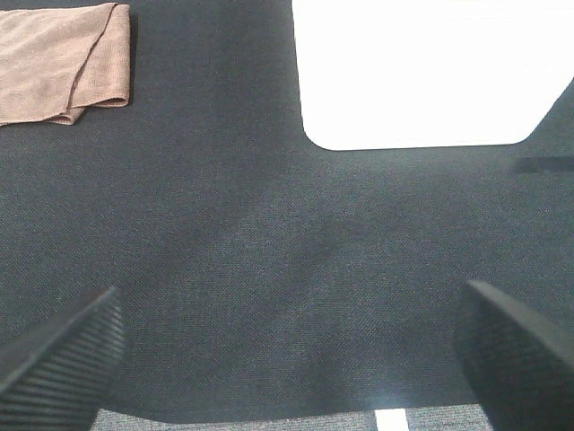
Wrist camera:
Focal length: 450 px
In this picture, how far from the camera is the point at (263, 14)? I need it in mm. 534 mm.
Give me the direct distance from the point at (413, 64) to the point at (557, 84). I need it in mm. 121 mm.
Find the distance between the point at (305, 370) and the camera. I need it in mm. 316 mm.
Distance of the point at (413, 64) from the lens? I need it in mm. 324 mm.
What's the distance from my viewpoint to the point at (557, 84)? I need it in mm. 349 mm.
